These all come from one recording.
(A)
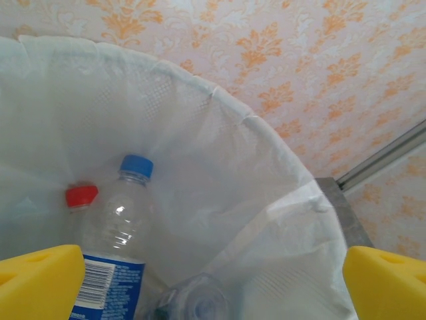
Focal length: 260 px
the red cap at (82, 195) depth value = 26.5 cm
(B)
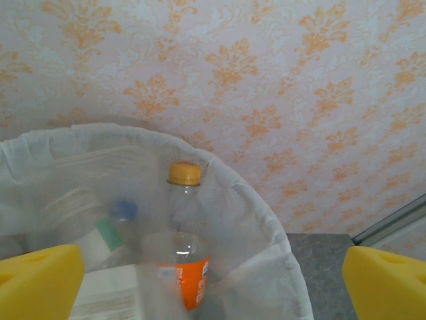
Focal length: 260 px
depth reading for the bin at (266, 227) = 23.2 cm
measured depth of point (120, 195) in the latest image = 28.3 cm
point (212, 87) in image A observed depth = 20.6 cm
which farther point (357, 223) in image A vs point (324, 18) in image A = point (357, 223) in image A
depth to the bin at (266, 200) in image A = 20.1 cm
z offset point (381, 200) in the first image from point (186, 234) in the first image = 39.3 cm
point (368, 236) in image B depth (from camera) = 68.3 cm
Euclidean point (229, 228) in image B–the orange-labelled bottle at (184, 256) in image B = 5.2 cm
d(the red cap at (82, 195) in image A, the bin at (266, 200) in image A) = 18.5 cm
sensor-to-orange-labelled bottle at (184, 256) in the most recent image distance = 23.7 cm
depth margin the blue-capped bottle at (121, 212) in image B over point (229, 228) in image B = 4.1 cm
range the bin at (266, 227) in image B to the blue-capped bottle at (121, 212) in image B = 16.7 cm
